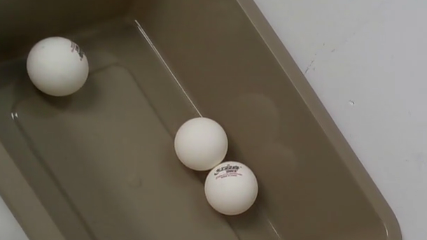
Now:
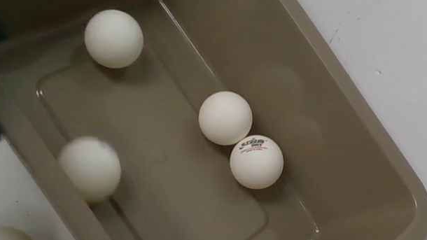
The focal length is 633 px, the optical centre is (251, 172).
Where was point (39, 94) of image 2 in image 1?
[14, 116]
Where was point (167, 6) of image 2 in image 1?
[146, 32]
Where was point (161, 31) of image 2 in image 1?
[140, 56]
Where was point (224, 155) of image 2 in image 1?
[199, 181]
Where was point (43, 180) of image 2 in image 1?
[15, 204]
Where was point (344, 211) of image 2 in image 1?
[316, 239]
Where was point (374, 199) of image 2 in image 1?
[346, 227]
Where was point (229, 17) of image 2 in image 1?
[207, 45]
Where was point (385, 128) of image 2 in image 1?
[358, 157]
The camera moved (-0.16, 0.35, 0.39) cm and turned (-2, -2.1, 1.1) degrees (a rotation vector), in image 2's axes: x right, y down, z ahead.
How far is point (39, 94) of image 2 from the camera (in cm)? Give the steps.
Match in image 1: (14, 116)
Lens distortion: small
With the camera's turn undone = (14, 116) rotated by (2, 2.1, -1.1) degrees = (38, 99)
Parallax in y = 99 - 94 = 5 px, too small to triangulate
Estimated depth ≈ 43.3 cm
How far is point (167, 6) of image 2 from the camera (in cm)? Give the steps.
Match in image 1: (146, 32)
Lens distortion: small
With the camera's turn undone = (146, 32) rotated by (2, 2.1, -1.1) degrees = (166, 11)
Parallax in y = 11 - 6 = 5 px, too small to triangulate
Estimated depth ≈ 51.0 cm
